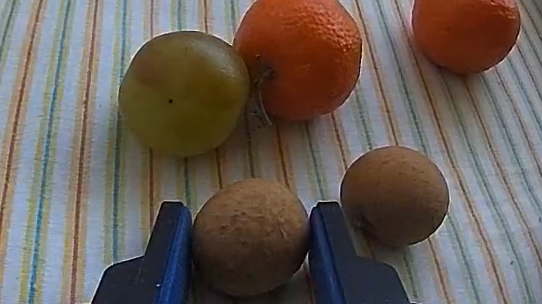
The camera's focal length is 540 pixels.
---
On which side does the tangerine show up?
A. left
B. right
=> B
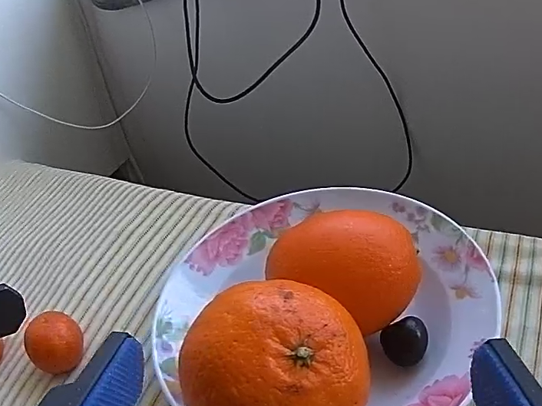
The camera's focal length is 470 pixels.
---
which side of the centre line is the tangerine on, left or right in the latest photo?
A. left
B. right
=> A
